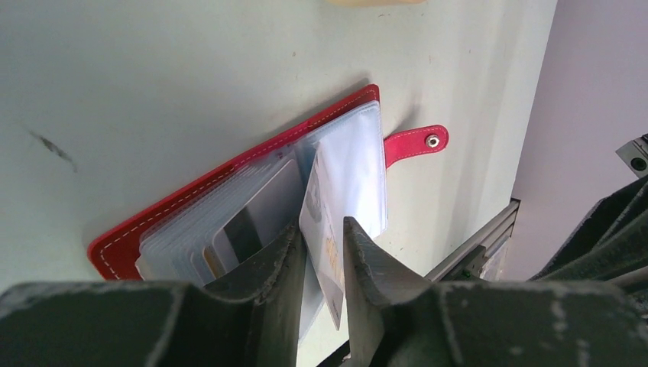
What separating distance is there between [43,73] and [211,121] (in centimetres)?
5.0

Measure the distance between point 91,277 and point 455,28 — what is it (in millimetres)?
279

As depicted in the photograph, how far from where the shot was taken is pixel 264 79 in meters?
0.138

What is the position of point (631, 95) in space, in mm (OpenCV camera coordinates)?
(462, -134, 492)

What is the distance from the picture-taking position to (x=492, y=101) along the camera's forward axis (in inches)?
14.52

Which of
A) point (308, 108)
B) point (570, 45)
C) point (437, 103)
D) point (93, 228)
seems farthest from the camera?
point (570, 45)

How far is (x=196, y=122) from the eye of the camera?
12.1cm

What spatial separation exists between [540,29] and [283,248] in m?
0.517

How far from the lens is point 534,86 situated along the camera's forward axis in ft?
1.630

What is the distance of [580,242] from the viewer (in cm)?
13.1

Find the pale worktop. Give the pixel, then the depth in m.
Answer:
(153, 92), 0.107 m

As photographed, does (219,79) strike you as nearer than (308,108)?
Yes

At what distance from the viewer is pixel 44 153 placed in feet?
0.298

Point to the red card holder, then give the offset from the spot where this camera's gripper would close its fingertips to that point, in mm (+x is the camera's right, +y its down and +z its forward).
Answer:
(355, 164), offset (18, -29, 30)

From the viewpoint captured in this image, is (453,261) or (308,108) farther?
(453,261)

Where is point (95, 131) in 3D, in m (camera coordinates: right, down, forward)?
(-0.069, -0.016, 0.098)

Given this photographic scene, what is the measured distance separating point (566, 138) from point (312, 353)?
22.60 inches

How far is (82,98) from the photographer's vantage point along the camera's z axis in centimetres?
9.4

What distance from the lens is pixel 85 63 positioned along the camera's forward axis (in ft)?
0.303
